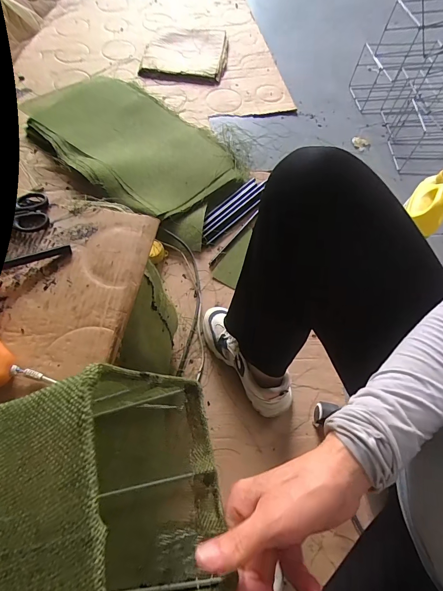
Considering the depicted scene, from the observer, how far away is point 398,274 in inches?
15.31

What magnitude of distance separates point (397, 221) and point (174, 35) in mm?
1245

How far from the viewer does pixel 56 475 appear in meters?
0.134

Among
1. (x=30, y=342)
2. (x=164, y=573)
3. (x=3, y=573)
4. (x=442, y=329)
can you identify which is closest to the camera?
(x=3, y=573)

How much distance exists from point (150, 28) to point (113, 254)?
4.121 feet

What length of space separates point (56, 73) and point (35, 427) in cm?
131.2

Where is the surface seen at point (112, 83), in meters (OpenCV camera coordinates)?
(-0.352, -0.685, 1.033)

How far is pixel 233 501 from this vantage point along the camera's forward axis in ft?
0.788

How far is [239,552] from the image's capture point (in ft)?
0.666

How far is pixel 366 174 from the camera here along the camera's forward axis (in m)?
0.342

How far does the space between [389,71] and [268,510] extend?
1.191 m

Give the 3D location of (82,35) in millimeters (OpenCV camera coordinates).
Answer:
(-509, -953, 1173)

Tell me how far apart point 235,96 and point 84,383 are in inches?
45.49

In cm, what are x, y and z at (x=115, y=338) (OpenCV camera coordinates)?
(-12.5, 5.1, 37.8)

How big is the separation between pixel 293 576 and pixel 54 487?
20.0 centimetres

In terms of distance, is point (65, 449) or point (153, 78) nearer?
point (65, 449)

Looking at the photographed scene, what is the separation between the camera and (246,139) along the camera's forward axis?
972 mm

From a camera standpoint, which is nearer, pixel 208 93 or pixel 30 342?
pixel 30 342

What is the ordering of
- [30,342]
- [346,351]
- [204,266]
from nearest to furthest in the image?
[30,342] → [346,351] → [204,266]

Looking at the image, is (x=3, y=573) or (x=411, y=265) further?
(x=411, y=265)

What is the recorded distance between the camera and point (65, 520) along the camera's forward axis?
12.8 cm

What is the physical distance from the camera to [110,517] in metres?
0.262

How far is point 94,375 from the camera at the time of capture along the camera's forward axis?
0.485 feet
